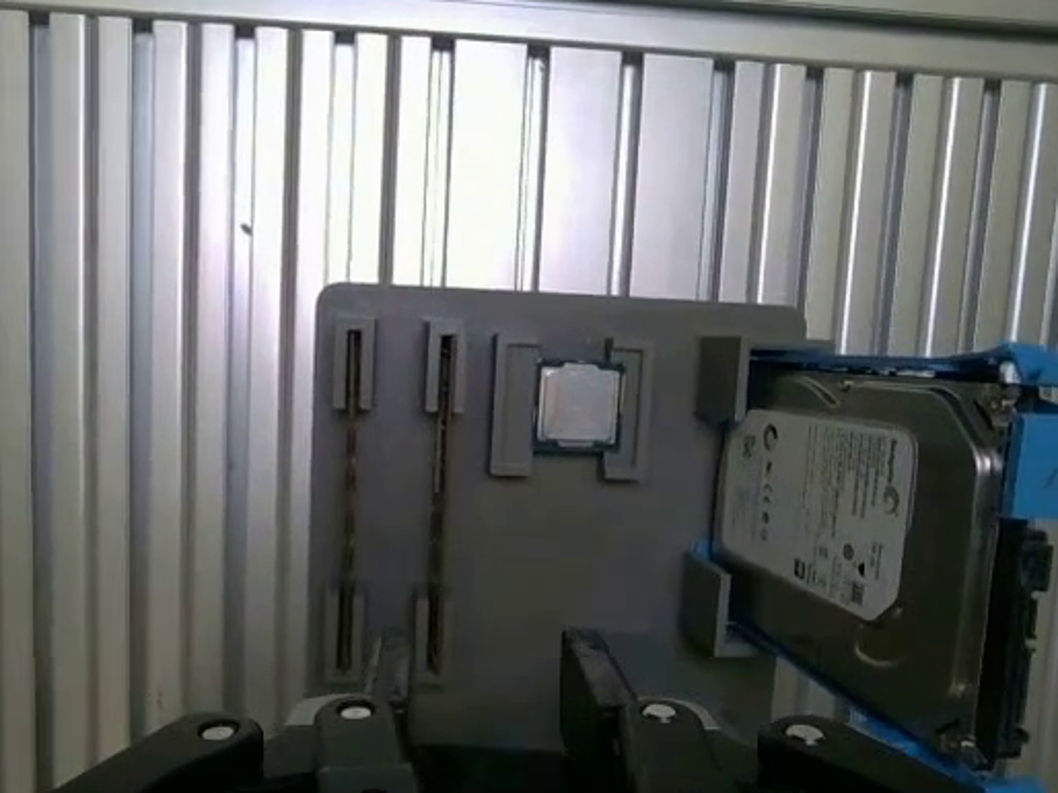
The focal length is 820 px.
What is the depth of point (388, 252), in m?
0.336
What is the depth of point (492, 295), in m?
0.334
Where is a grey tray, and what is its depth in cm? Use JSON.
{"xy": [635, 614], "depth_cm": 35.2}
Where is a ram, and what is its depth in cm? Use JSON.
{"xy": [439, 499], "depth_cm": 33.7}
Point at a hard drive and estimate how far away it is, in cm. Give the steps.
Pixel: (851, 530)
Edges: (870, 712), (894, 373)
Size in pixels = sqrt((894 - 870)**2 + (712 - 373)**2) = 340 px
Actual size ~ 10.2 cm
Distance from the camera = focal length * actual size / size in pixels = 820 * 10.2 / 340 = 24.6 cm
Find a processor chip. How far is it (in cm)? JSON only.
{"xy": [577, 406], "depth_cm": 32.9}
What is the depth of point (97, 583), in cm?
34.2
